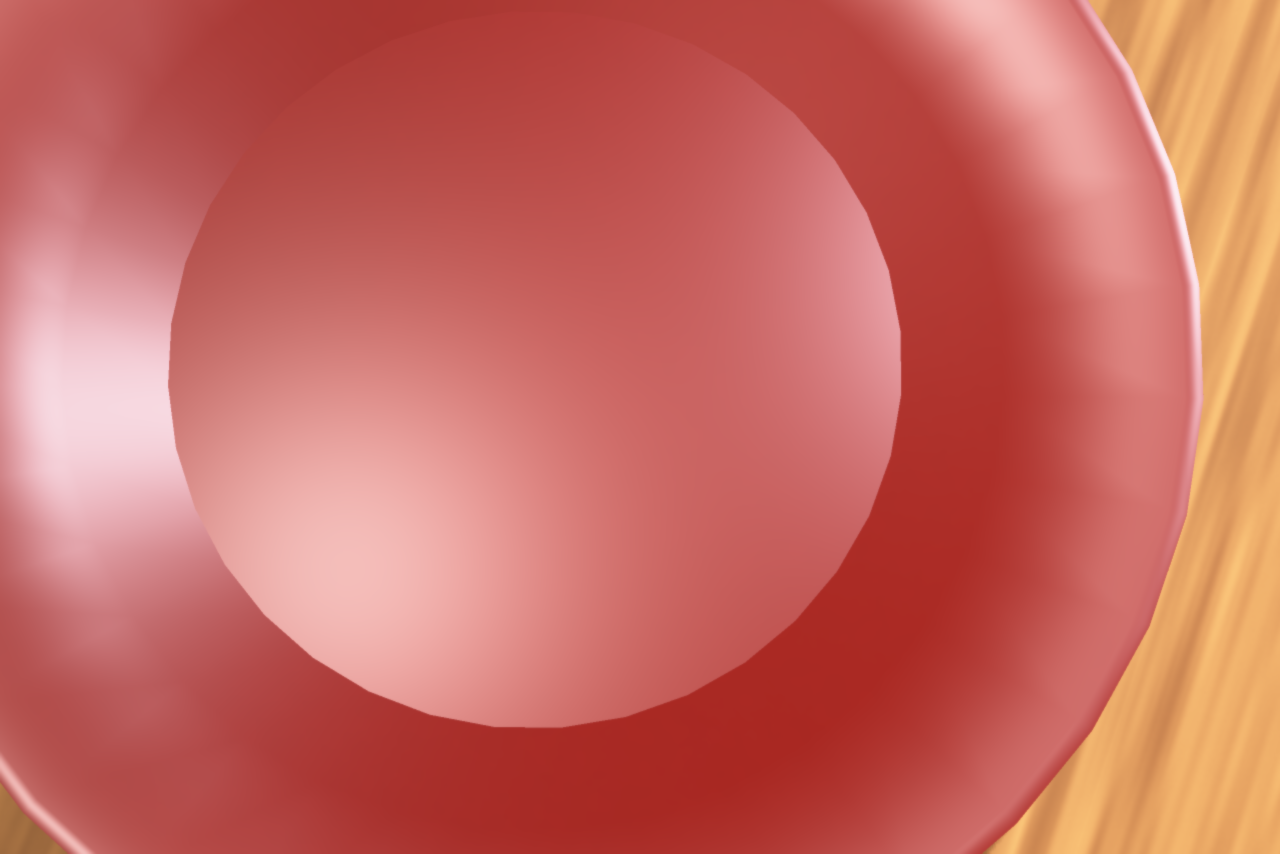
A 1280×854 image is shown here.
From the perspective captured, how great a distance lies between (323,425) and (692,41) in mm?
94

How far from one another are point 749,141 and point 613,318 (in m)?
0.040

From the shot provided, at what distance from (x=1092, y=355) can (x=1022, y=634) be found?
0.048 meters

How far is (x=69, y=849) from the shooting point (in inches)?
13.29

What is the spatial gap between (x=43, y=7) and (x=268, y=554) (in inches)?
3.95

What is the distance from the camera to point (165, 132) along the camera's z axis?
37.4 centimetres

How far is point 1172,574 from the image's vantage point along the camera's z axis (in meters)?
0.369

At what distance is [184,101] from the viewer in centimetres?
37.5

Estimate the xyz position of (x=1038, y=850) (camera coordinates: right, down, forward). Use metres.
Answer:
(0.066, 0.071, 0.360)

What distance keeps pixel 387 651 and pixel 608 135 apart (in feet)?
0.320

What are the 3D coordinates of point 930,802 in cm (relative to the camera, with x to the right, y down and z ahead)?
(4.6, 6.0, 34.3)

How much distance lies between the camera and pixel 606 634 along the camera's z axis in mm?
363

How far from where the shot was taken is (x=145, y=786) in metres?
0.345

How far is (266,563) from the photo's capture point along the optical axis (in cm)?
36.5

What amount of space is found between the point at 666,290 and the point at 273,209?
7.0 centimetres

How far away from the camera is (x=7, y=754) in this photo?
34.1 centimetres

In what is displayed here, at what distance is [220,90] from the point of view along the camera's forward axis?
37.6 centimetres

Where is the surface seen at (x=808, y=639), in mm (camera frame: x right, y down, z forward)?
(28, 36, 361)
